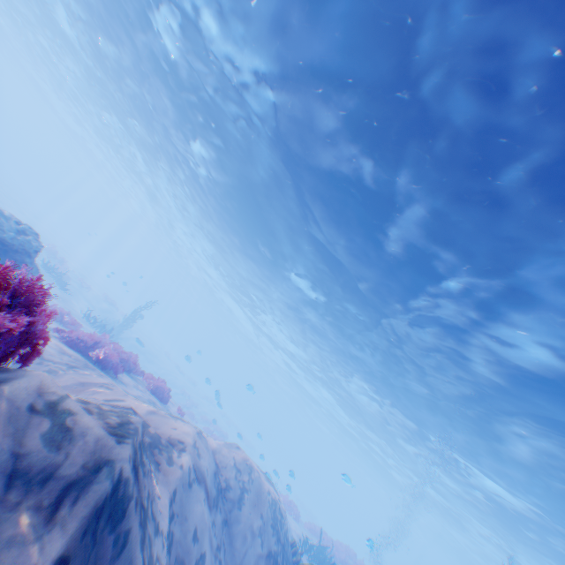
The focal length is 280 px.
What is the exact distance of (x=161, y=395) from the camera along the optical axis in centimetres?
1238

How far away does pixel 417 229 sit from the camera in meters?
10.6

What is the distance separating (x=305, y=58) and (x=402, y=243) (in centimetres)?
744

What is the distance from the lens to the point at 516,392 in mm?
12250

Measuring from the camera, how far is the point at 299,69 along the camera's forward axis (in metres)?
9.80

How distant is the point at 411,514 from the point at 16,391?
231 feet

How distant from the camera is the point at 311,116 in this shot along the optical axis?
10750mm

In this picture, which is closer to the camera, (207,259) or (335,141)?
(335,141)

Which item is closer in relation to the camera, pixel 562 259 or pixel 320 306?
pixel 562 259

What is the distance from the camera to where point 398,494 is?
49125 millimetres

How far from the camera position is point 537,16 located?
5395 millimetres

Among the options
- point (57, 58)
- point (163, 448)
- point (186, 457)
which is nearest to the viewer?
point (163, 448)

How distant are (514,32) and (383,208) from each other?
5.82m

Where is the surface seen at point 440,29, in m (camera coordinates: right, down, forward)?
(3.65, -5.82, 6.50)

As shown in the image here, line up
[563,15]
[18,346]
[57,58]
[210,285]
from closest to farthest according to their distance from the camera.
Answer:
[18,346], [563,15], [57,58], [210,285]

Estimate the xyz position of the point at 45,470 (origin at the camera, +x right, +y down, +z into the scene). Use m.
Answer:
(-1.37, 1.08, 1.63)

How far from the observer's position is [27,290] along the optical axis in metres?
2.24

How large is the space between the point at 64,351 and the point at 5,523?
324 inches

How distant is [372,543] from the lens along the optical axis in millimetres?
9969

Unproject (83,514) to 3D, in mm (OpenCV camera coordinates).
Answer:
(-1152, 1341, 1635)

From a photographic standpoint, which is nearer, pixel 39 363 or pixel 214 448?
pixel 39 363

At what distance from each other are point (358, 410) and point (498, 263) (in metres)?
28.0

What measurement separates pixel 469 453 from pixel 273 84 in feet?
81.5
